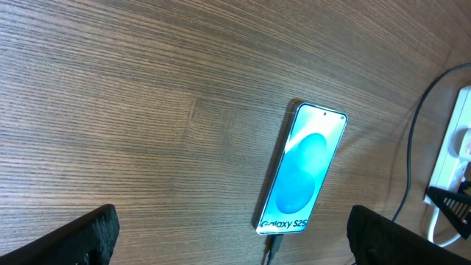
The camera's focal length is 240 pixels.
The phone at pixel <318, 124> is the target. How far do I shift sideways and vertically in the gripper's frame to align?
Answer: 81 millimetres right, 23 millimetres down
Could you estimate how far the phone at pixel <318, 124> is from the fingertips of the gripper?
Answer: approximately 167 millimetres
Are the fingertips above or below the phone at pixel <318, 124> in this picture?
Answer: below
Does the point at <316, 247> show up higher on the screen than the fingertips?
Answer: no
